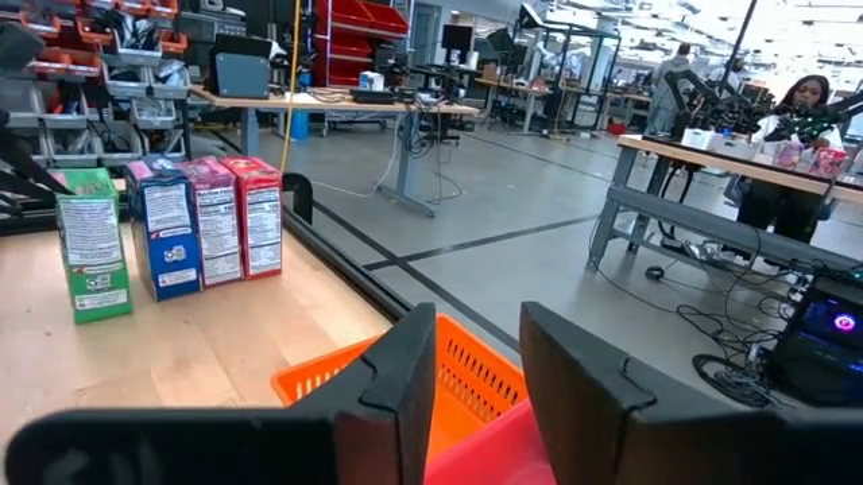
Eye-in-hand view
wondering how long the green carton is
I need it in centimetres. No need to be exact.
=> around 13 cm
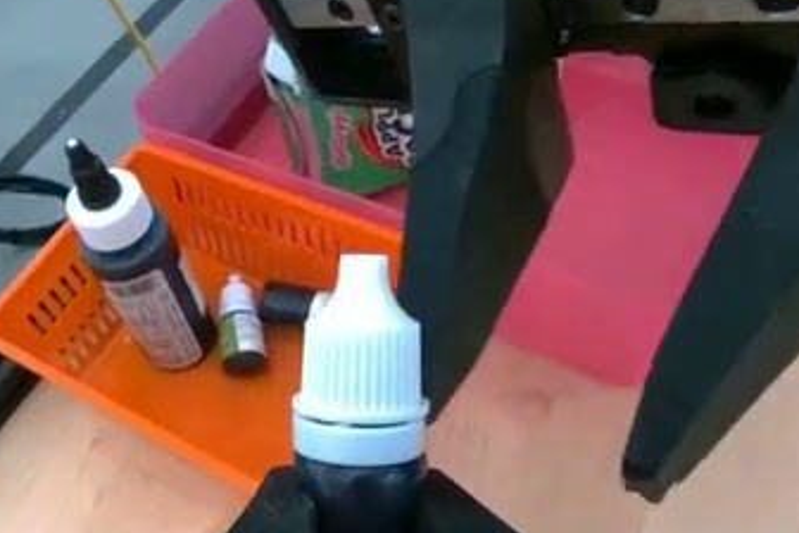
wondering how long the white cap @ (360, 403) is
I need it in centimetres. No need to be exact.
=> around 3 cm
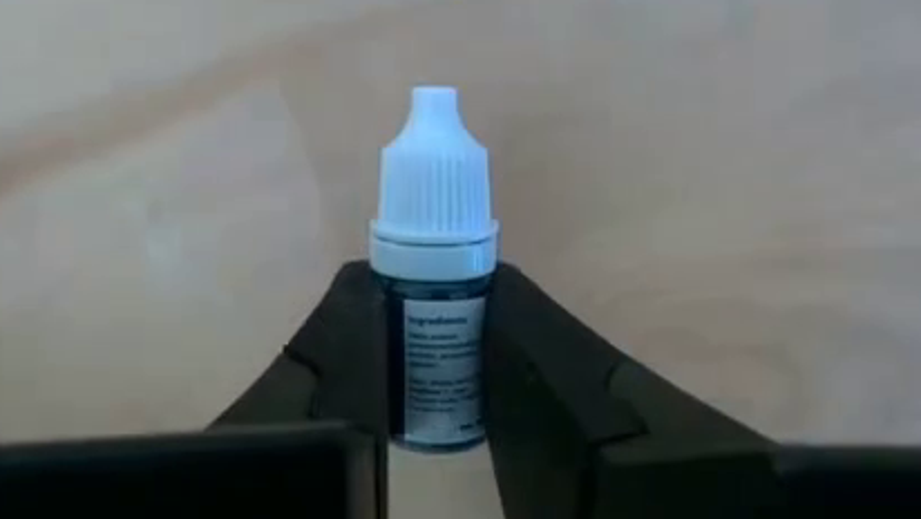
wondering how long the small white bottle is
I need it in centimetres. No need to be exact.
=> around 5 cm
